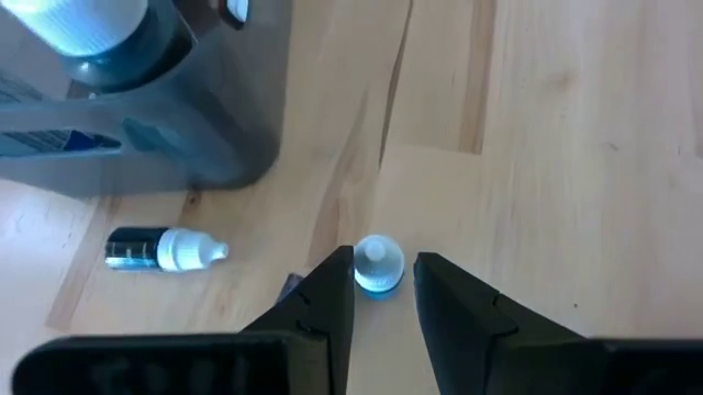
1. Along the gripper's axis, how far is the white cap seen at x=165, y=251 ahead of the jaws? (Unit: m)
The approach-axis offset between the TCP and the white cap seen at x=165, y=251 is 0.022 metres.
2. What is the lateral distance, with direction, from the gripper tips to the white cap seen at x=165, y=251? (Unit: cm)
With respect to the gripper tips, the lateral displacement of the white cap seen at x=165, y=251 is 8.2 centimetres to the left.
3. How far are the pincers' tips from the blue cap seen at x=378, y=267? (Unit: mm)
Distance from the claw tips to the blue cap seen at x=378, y=267 is estimated at 5 millimetres.
